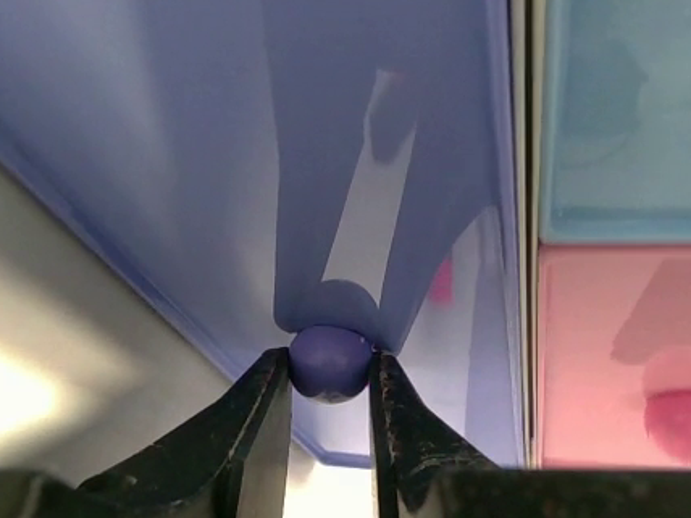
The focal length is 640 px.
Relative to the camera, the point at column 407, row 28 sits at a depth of 0.075 metres.
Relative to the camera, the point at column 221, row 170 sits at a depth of 0.101 metres.
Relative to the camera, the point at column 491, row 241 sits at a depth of 0.105 metres.
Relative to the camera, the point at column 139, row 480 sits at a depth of 0.073 metres.
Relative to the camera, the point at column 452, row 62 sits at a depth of 0.078 metres.
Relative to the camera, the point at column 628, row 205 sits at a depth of 0.095 metres.
